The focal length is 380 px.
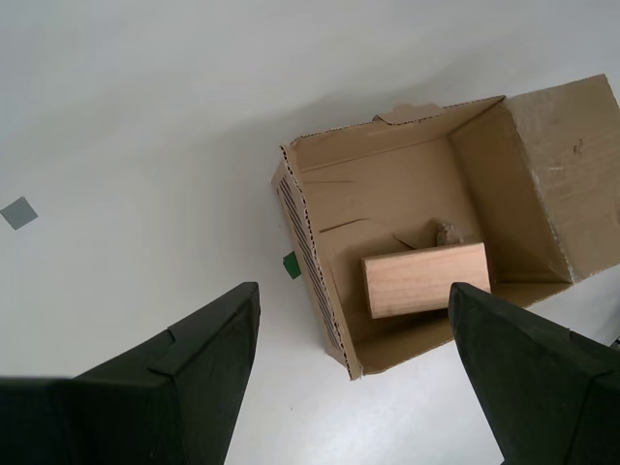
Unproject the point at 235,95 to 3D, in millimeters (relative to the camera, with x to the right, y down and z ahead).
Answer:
(-91, -156, 413)

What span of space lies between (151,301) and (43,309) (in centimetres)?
9.3

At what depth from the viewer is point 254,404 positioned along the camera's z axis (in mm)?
377

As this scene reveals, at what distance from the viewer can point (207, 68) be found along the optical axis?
40.9 centimetres

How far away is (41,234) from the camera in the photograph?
35.1cm

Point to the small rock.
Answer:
(446, 233)

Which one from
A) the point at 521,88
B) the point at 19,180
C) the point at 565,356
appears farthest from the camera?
the point at 521,88

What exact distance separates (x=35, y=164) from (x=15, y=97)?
0.227 feet

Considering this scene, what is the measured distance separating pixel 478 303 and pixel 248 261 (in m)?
0.325

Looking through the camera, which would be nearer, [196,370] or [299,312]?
[196,370]

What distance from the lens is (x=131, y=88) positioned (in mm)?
387

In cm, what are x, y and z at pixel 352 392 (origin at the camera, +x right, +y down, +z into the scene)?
(3.5, 16.5, 40.4)

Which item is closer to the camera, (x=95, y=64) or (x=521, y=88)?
(x=95, y=64)

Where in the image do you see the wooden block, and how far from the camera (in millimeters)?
(425, 279), 381 millimeters

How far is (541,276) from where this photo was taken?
398 millimetres

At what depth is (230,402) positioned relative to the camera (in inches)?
3.21

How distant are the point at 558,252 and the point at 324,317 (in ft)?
0.778

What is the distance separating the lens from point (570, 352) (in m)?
0.065

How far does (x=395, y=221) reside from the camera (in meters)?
0.435
